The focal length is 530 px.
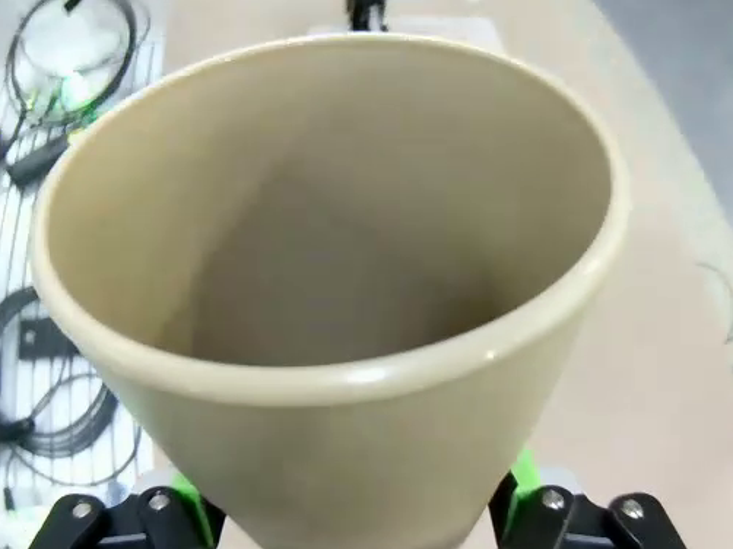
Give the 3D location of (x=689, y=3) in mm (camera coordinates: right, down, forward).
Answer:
(1697, -1403, 2147)

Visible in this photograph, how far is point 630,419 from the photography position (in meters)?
0.46

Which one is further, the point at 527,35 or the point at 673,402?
the point at 527,35

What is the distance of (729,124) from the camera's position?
5.842ft

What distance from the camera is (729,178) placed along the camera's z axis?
5.442ft

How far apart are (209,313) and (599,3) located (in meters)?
2.54

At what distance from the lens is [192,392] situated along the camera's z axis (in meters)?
0.05

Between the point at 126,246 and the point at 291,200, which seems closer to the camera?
the point at 126,246

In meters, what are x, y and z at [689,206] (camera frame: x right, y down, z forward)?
(1.122, -0.232, 1.595)

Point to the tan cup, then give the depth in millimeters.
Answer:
(326, 224), 132 millimeters

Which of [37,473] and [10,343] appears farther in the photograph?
[10,343]

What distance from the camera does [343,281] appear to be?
0.14 metres

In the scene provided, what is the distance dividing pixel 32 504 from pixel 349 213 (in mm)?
617

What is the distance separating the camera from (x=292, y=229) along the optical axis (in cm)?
13.1

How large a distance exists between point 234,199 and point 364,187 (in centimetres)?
3.1

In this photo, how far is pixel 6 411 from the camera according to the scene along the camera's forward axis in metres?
0.56

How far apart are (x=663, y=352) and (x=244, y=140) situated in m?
0.51

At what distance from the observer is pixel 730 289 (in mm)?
1465
